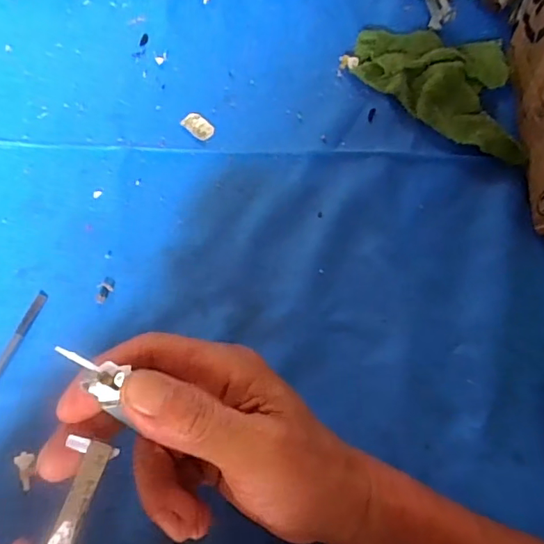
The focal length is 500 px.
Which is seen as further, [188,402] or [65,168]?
[65,168]

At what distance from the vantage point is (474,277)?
352mm

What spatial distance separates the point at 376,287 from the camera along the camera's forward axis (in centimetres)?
34.4

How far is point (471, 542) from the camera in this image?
0.742 feet

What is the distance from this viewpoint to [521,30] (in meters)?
0.41

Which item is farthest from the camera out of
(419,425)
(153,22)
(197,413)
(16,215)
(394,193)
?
(153,22)

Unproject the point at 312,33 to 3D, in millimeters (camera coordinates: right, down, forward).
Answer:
(35, -207, 438)

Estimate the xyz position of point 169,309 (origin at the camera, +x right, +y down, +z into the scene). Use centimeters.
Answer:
(-6.6, 2.4, 32.5)

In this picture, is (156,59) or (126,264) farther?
(156,59)

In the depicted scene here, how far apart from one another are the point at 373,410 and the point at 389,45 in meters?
0.30

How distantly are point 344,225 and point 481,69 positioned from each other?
0.659ft

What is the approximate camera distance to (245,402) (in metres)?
0.23

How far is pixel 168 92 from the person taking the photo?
39.5cm

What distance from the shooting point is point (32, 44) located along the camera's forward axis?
402 millimetres

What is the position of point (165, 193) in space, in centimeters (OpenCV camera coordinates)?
(-7.5, -5.5, 35.6)

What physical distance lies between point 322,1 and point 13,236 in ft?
1.08

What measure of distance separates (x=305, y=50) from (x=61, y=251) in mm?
261

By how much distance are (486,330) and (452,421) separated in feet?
0.22

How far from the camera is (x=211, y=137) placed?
1.250 ft

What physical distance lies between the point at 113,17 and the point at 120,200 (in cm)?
18.0

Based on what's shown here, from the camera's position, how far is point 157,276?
13.09 inches

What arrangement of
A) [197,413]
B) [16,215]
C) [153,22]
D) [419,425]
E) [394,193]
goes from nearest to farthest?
1. [197,413]
2. [419,425]
3. [16,215]
4. [394,193]
5. [153,22]

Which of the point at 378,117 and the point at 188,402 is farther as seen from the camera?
the point at 378,117
